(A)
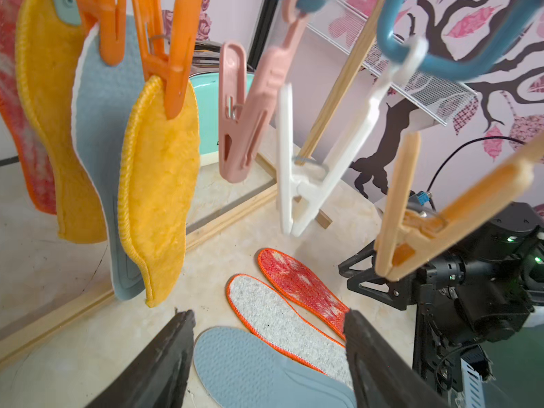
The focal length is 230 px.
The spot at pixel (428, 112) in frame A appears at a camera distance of 587 millimeters.
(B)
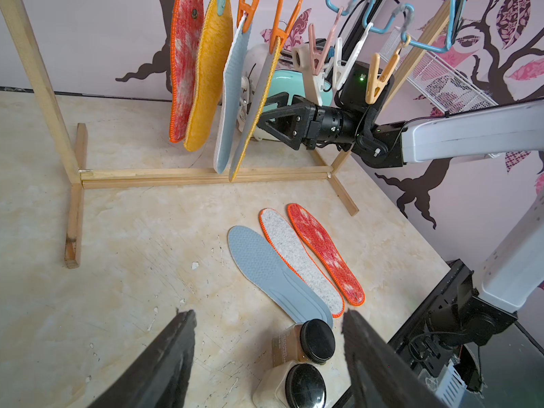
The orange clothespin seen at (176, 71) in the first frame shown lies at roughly 114 millimeters from the camera.
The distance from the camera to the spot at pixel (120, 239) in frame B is 352 millimeters.
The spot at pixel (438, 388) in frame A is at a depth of 406 millimeters.
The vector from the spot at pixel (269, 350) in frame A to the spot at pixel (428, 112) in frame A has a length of 632 millimeters.
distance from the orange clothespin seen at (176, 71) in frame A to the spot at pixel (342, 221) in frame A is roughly 555 millimeters
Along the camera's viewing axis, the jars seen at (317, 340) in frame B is 281 millimeters out.
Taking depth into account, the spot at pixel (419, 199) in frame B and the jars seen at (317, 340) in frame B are 702 millimeters apart.
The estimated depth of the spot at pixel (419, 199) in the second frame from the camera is 794 millimeters.
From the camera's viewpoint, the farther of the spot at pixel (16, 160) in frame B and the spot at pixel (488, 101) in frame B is the spot at pixel (488, 101) in frame B.
